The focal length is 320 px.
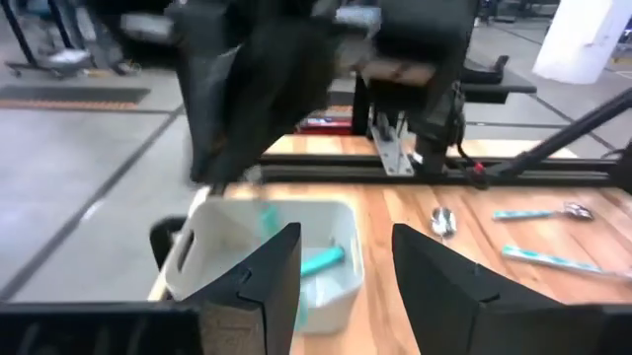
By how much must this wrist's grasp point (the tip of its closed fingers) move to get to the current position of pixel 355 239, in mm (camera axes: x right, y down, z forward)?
(30, 46, 248)

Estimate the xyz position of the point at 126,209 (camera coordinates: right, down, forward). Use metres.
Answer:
(-1.055, 0.160, 1.746)

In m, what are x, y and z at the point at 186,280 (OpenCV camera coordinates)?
(-0.144, 0.109, 0.345)

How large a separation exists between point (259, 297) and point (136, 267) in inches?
64.41

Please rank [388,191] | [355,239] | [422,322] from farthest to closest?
[388,191] > [355,239] > [422,322]

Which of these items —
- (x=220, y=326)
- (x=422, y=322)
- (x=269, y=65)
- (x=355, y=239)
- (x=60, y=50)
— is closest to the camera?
(x=220, y=326)

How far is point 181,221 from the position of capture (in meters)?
0.428

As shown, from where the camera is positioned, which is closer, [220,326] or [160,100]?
[220,326]

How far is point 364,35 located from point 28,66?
456.6 cm

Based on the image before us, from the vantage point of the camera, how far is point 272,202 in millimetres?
397

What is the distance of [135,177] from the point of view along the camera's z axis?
2.001 m

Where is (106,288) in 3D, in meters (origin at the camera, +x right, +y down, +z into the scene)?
(-0.897, 0.456, 1.336)

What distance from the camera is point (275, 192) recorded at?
21.23 inches

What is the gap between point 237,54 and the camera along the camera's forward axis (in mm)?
139

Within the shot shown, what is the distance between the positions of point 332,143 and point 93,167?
6.705ft

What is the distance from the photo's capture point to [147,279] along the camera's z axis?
54.29 inches

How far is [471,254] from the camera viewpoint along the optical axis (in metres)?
0.442

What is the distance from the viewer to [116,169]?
6.775 ft

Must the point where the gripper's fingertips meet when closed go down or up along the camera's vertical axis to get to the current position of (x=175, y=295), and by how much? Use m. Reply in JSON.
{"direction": "down", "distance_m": 0.087}

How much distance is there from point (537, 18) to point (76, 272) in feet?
21.219

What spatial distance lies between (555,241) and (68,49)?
471.3cm

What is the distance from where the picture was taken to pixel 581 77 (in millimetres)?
3615

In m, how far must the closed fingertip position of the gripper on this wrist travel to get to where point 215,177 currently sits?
0.058

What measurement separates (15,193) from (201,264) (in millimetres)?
2160

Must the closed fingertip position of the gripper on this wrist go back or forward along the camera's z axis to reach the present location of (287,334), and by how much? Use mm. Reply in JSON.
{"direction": "back", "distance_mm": 28}

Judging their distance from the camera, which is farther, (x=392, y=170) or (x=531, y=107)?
(x=531, y=107)

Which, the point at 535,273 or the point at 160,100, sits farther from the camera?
the point at 160,100
